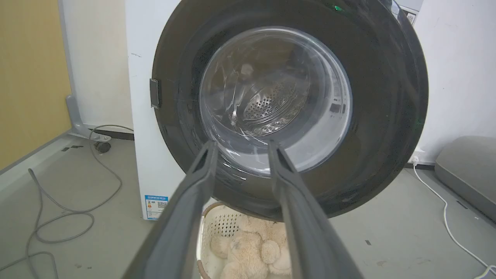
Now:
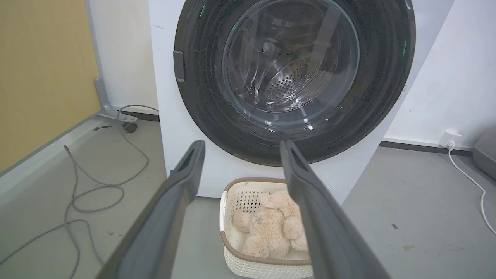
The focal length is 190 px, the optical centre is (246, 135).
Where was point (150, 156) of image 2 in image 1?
[123, 178]
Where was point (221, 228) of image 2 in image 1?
[198, 257]
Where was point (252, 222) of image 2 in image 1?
[230, 247]
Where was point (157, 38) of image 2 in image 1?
[134, 65]
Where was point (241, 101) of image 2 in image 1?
[219, 124]
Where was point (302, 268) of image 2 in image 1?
out of view
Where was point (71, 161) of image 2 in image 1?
[36, 185]
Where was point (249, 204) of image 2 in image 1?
[228, 228]
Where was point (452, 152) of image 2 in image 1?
[417, 167]
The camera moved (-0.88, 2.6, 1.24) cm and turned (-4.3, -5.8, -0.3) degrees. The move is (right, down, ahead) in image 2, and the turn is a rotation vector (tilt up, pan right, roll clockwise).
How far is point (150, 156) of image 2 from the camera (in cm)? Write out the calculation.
In image 1: (123, 178)
Lens distortion: small
With the camera's turn undone = (123, 178) rotated by (4.3, 5.8, 0.3) degrees = (150, 161)
Disparity in y = 161 - 156 = 5 px, too small to triangulate
Depth: about 85.9 cm
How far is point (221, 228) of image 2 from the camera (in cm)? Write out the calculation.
In image 1: (198, 257)
Lens distortion: small
With the camera's turn undone = (198, 257) rotated by (4.3, 5.8, 0.3) degrees = (219, 235)
Disparity in y = 235 - 228 = 7 px, too small to triangulate
Depth: about 43.6 cm
